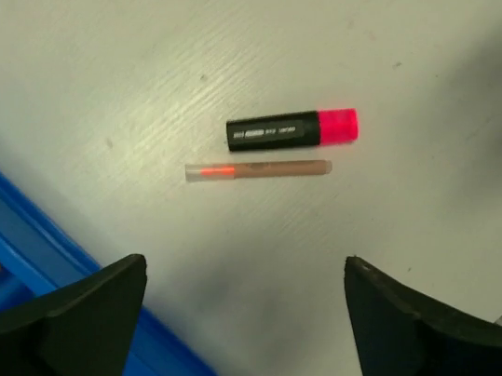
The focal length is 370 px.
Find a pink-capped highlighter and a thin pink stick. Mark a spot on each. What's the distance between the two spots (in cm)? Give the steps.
Pink-capped highlighter: at (291, 129), depth: about 28.7 cm
Thin pink stick: at (257, 169), depth: about 30.0 cm
Gap across the image: about 4.0 cm
Depth gap = 30.0 - 28.7 = 1.3 cm
Distance = sqrt(gap across the image^2 + depth gap^2) = sqrt(4.0^2 + 1.3^2) = 4.2 cm
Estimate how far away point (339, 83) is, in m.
0.303
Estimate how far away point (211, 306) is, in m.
0.309
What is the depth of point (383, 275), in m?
0.116
